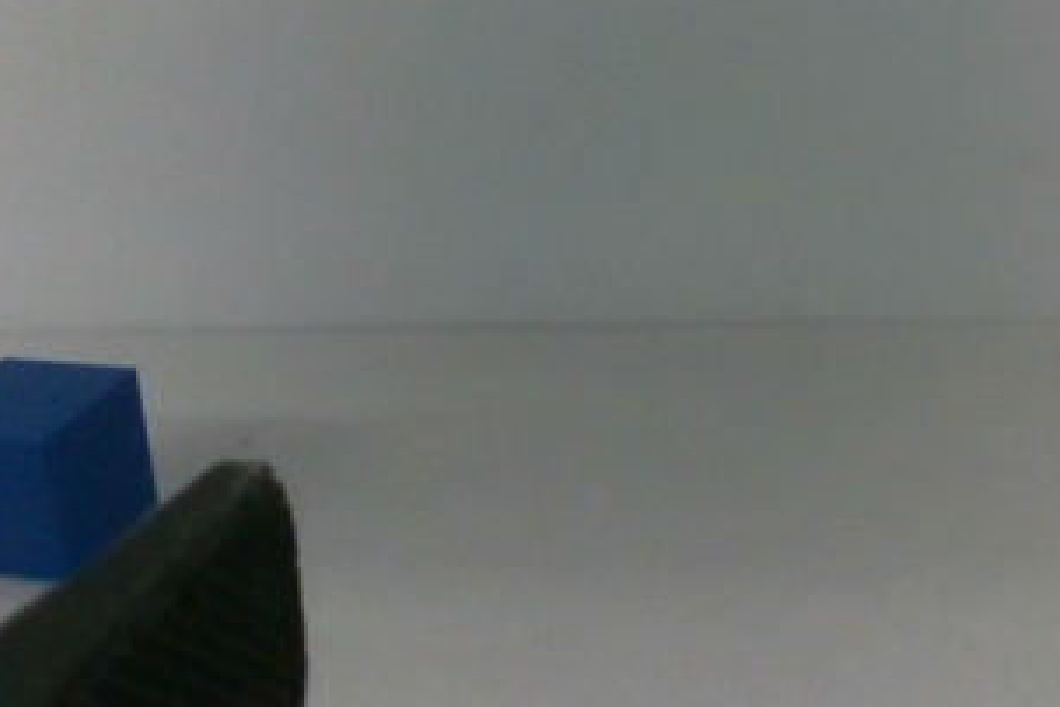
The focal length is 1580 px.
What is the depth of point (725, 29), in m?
0.63
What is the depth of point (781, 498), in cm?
53.8
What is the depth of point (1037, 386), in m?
0.61
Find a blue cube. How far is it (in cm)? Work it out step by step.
Pixel: (36, 467)
Endpoints: (31, 362), (31, 579)
Apparent size = 579 − 362 = 217 px
Physical size ≈ 7.2 cm
Depth = focal length × physical size ÷ apparent size = 1580 × 7.2 ÷ 217 = 52.4 cm
